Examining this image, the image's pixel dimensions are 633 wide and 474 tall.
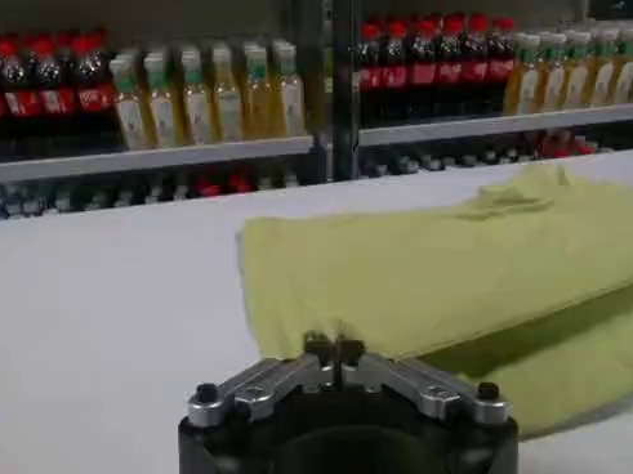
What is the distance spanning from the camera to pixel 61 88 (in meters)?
0.877

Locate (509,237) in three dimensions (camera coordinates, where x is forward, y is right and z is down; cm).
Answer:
(41.0, 18.5, 0.1)

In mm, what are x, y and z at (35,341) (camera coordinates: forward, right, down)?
(285, -193, 72)

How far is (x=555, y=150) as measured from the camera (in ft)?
4.128

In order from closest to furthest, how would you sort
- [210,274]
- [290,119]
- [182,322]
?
[182,322]
[210,274]
[290,119]

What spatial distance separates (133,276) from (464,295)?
0.892 ft

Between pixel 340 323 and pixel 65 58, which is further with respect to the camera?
pixel 65 58

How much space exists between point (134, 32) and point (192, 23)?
153 mm

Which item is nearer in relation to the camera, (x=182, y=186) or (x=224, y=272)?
(x=224, y=272)

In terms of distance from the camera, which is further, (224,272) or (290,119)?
(290,119)

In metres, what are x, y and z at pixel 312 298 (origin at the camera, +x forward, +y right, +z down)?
(0.331, -0.003, 0.048)

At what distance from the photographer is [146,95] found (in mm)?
936

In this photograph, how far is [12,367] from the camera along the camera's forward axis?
26.3cm

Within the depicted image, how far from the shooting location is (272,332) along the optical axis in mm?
291

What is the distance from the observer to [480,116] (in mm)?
1112

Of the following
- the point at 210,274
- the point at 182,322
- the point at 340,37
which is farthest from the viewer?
the point at 340,37

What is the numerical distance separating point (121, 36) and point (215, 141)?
1.411 feet

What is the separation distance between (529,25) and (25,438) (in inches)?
63.83

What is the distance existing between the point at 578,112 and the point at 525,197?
0.852m

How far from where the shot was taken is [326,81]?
2.949 feet

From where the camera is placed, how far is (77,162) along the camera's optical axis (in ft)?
2.970

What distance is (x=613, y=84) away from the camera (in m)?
1.169

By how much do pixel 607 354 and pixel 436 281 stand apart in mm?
123
